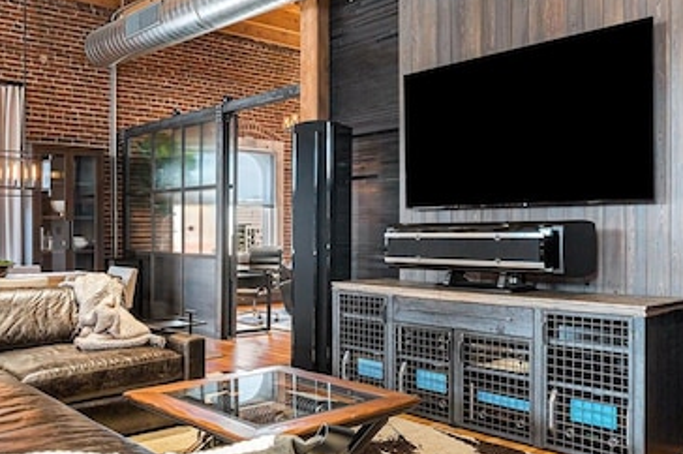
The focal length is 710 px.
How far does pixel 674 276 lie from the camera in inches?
145

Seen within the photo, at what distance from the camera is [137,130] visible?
743 cm

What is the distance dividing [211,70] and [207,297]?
2961mm

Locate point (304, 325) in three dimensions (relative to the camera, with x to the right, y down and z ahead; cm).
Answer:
(-26, 67, 483)

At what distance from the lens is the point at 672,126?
12.1ft

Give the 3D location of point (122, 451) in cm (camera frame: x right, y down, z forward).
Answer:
(-66, 68, 208)

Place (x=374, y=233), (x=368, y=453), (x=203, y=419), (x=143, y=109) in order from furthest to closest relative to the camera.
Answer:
(x=143, y=109)
(x=374, y=233)
(x=368, y=453)
(x=203, y=419)

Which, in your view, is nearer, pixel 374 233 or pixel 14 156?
pixel 374 233

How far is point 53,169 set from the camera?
691cm

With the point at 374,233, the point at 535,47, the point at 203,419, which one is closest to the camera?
the point at 203,419

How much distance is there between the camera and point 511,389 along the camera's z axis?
12.1ft

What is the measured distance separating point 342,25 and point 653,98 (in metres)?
2.37

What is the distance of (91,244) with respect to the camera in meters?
7.23

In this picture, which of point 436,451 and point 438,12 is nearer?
point 436,451

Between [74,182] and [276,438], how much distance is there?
22.1 ft

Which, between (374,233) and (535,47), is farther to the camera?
(374,233)

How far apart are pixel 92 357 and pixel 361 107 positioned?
108 inches

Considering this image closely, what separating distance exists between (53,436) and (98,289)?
167 centimetres

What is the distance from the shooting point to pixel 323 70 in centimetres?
538

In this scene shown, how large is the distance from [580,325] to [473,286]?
31.4 inches

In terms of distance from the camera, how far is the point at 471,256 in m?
4.03

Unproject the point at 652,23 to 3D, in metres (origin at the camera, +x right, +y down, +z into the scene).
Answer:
(1.50, -1.00, 3.71)

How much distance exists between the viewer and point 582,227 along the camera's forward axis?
12.5 feet
